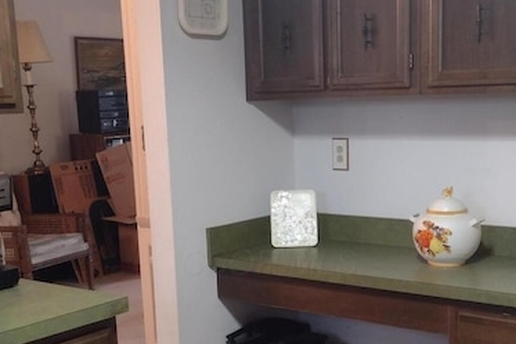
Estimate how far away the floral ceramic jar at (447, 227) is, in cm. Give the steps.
Edges: (419, 256), (469, 210)
Physical size: about 23.8 cm
Apparent size = sqrt((469 - 419)^2 + (256 - 210)^2) = 68 px
Focal length: about 870 px
Depth = focal length * physical size / apparent size = 870 * 23.8 / 68 = 304.5 cm
